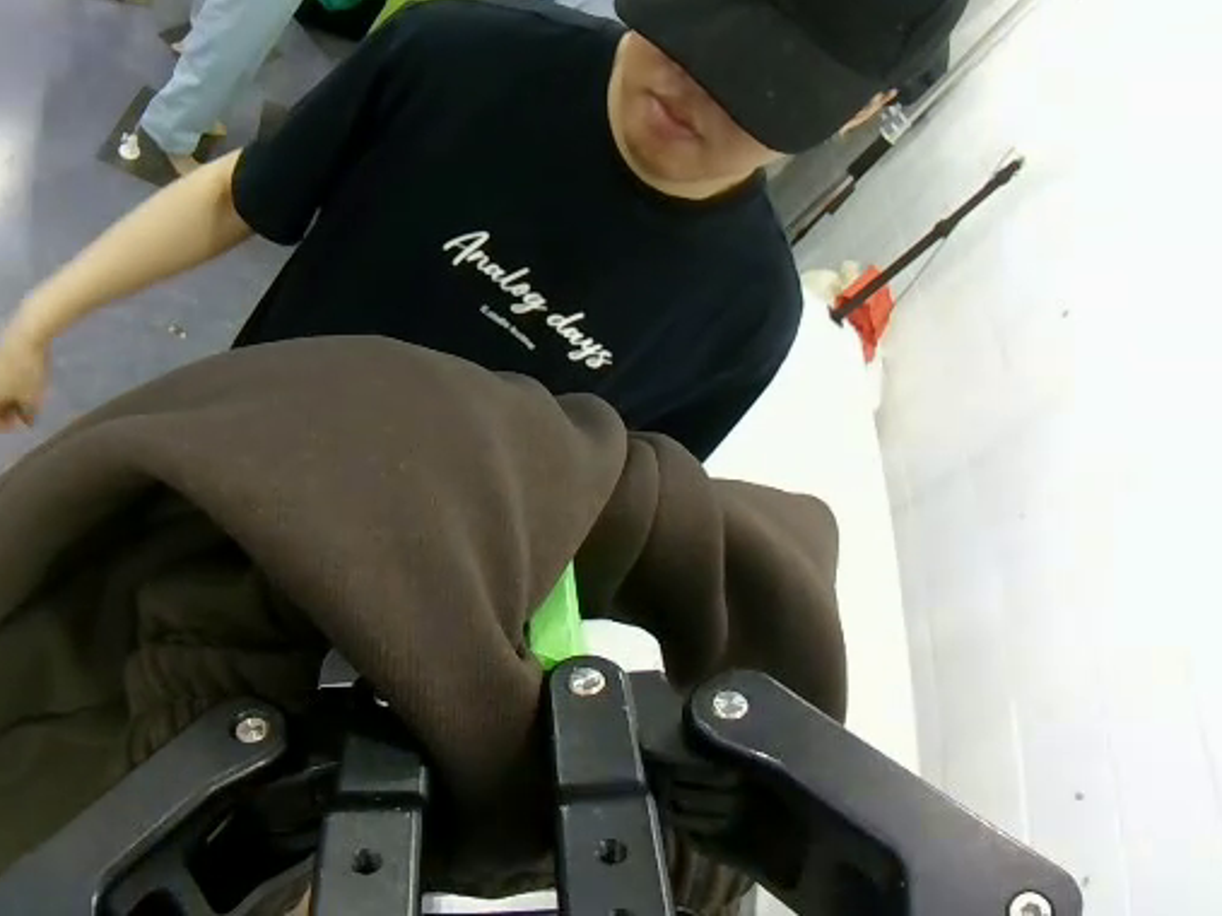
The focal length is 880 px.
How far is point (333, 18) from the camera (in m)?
3.01
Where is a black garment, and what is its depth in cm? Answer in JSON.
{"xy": [483, 230], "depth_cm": 62.2}
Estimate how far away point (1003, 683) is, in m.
1.58
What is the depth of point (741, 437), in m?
1.43
